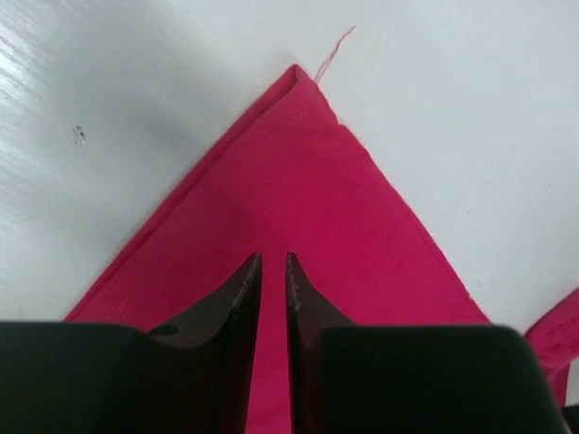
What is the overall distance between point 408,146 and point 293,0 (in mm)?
112

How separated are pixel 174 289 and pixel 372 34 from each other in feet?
0.555

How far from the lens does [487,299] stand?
33.7 cm

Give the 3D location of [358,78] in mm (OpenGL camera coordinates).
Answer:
(38, 76, -204)

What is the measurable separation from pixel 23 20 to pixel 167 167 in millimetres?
73

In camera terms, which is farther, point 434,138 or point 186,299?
point 434,138

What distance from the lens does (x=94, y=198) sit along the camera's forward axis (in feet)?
0.522

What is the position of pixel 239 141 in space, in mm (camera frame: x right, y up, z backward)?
(-24, 36, -180)

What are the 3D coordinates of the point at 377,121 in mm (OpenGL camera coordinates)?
(52, 56, -219)

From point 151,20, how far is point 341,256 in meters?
0.161

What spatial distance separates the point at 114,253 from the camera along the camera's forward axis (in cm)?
17.0

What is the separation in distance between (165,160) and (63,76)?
0.050 meters

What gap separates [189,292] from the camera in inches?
7.53

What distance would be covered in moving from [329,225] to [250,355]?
121 mm

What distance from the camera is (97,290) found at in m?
0.171

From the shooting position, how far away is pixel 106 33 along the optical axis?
5.67 inches

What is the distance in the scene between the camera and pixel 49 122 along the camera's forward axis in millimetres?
144

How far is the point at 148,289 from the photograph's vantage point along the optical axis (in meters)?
0.180

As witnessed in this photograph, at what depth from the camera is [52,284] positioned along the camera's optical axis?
0.161m

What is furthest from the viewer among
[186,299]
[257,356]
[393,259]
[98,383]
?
[393,259]

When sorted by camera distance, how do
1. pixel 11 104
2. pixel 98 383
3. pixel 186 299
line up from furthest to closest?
pixel 186 299, pixel 11 104, pixel 98 383

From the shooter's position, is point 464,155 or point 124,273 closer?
point 124,273

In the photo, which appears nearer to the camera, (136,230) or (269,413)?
(136,230)
